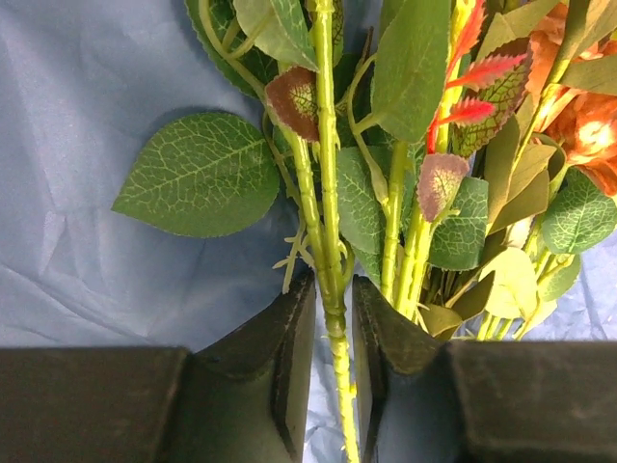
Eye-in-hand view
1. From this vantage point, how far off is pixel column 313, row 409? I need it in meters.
The depth is 0.174 m.
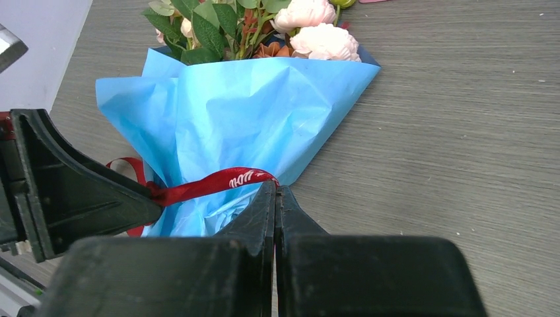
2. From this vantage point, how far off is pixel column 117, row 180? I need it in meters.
The depth is 0.229 m.
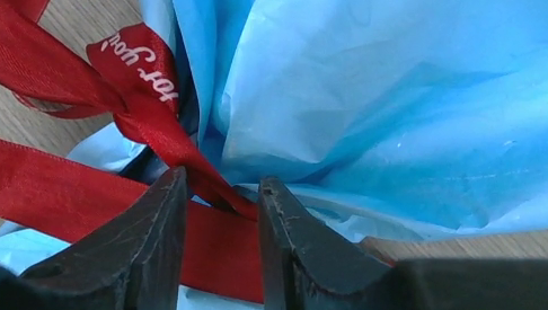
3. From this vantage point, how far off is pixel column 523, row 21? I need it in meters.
The depth is 0.124 m.
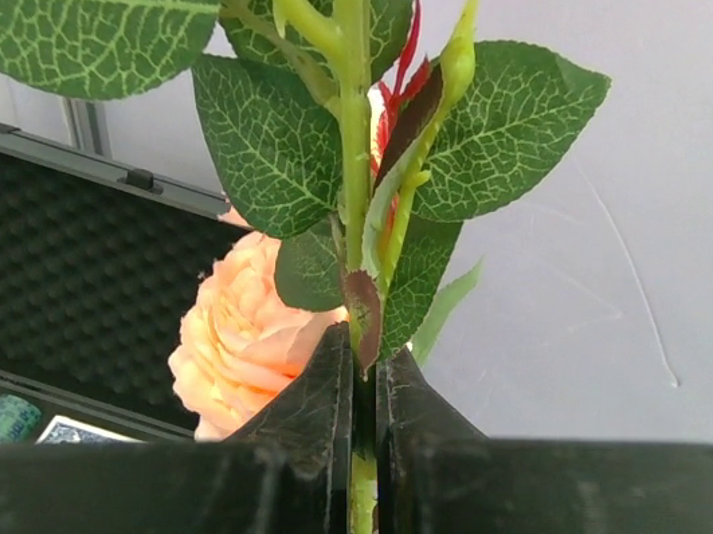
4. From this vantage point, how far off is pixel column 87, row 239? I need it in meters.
The depth is 0.465 m.
